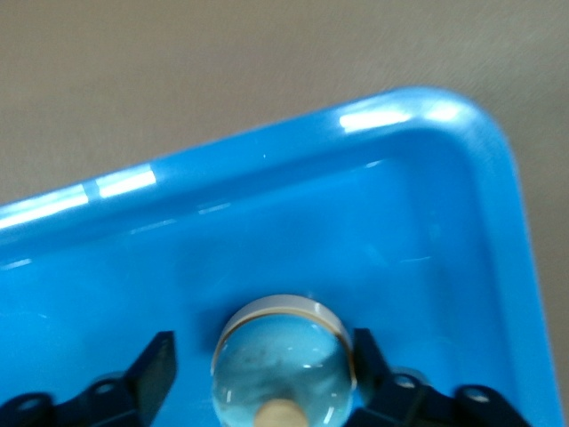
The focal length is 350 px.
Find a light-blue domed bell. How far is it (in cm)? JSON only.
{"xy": [283, 365], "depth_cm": 11.9}
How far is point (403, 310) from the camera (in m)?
0.156
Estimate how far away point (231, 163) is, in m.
0.120
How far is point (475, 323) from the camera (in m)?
0.143
